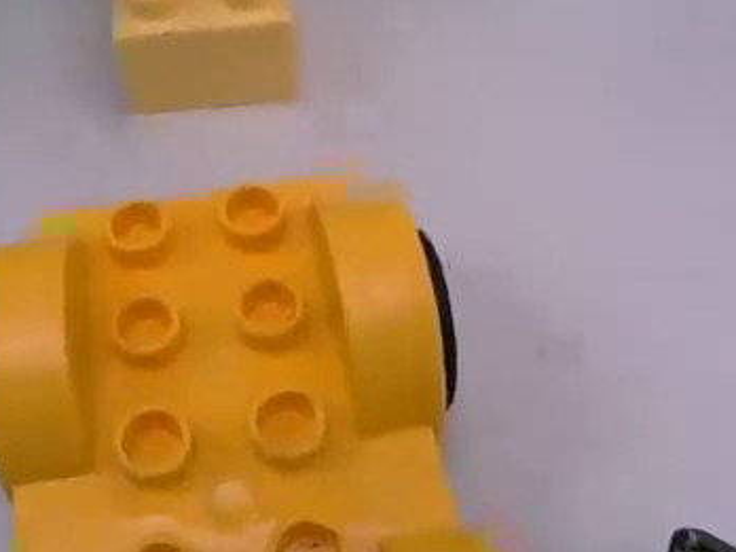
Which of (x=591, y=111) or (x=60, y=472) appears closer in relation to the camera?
(x=60, y=472)

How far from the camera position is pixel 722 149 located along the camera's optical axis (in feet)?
0.524

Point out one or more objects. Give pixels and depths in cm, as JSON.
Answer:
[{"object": "pale yellow two-by-two brick", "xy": [206, 39], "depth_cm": 14.4}]

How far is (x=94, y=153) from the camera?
152 millimetres

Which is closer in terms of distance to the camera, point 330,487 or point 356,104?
point 330,487

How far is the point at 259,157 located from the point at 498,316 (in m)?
0.052

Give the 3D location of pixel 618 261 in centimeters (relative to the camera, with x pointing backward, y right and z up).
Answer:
(-14.4, 4.1, 0.2)

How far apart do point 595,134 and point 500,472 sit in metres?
0.070

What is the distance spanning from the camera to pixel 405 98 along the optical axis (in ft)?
0.536

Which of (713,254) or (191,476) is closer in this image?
(191,476)

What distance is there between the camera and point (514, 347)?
5.25 inches

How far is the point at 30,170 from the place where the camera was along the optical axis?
14.9 cm

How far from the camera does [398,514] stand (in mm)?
97

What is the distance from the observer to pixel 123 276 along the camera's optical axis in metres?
0.112

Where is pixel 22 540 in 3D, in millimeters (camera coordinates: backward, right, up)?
(-91, -40, -31)

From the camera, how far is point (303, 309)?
0.107 metres

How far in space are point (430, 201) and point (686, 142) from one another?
4.9cm

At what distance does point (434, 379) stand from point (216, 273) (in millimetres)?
33
